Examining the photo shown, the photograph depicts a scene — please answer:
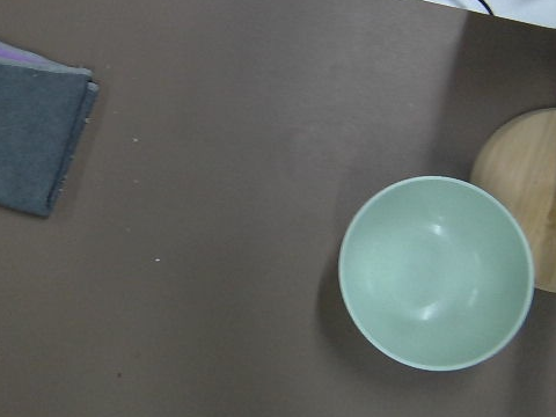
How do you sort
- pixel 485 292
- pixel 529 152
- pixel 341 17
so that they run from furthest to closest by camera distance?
pixel 341 17
pixel 529 152
pixel 485 292

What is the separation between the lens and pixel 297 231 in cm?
43.3

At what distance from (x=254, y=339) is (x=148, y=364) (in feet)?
0.274

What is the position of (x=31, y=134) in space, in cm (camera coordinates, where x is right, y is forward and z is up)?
(-20.0, 43.2, 6.0)

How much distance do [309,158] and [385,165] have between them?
0.062 m

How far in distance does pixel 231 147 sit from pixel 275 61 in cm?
8.4

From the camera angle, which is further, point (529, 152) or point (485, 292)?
point (529, 152)

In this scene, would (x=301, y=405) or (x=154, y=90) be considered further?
(x=154, y=90)

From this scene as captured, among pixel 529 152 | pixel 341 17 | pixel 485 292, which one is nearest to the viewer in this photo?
pixel 485 292

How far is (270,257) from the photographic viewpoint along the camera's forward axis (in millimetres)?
429

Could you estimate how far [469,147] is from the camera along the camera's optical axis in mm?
443

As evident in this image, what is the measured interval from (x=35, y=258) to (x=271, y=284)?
0.190 m

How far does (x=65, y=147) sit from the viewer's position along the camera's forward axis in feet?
1.416

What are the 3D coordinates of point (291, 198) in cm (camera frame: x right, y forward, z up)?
(1.1, 43.7, 0.8)

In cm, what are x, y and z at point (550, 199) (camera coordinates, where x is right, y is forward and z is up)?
(21.6, 42.5, 0.7)

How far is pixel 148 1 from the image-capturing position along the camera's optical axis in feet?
1.513

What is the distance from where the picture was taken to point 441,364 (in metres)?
0.367

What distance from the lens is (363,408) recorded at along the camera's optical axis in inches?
16.26

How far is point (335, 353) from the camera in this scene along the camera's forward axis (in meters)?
0.419

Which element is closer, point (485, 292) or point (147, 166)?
point (485, 292)

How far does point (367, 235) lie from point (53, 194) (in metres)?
0.251

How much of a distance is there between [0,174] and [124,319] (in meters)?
0.154

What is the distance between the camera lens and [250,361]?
16.44 inches
